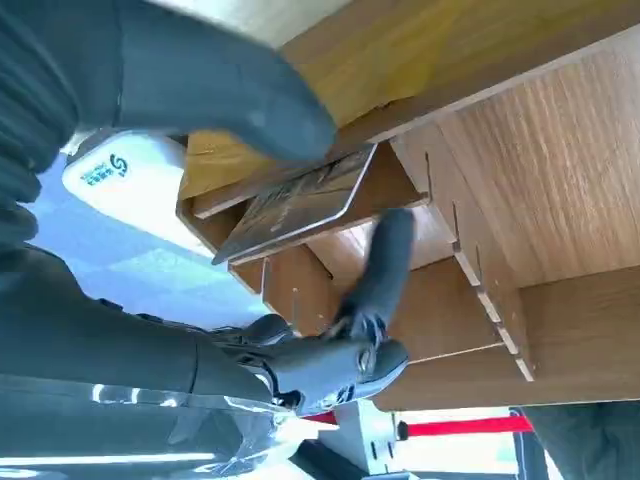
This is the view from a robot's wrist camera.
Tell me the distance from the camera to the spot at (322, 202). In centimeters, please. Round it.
13 centimetres
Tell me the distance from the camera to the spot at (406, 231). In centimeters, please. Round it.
16 centimetres
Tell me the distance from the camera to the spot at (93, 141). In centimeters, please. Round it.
25 centimetres
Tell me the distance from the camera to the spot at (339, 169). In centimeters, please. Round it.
15 centimetres
